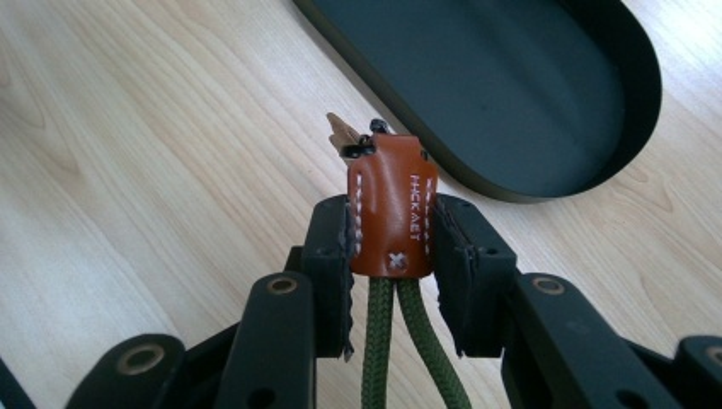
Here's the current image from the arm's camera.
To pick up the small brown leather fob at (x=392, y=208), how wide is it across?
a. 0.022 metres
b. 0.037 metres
a
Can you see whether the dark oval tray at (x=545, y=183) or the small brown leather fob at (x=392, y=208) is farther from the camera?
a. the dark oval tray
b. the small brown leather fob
a
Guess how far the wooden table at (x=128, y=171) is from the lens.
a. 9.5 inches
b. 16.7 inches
a
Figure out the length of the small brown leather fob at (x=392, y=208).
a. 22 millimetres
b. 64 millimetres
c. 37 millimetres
c
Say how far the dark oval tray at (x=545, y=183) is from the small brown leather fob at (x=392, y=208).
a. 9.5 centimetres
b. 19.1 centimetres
b
